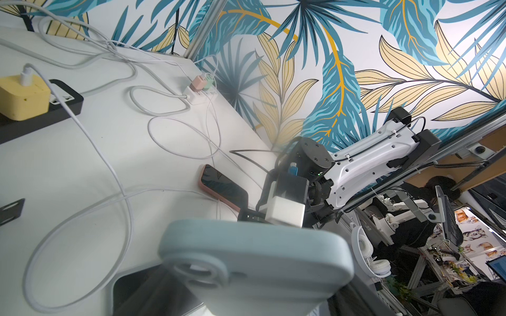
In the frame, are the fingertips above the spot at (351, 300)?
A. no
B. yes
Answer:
B
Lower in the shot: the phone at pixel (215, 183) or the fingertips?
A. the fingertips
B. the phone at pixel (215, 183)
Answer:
A
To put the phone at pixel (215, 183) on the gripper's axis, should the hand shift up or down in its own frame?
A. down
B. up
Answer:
A
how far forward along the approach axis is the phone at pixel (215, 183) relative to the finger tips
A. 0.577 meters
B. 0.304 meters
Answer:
B
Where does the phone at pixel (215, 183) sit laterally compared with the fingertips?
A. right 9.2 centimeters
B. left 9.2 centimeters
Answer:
B
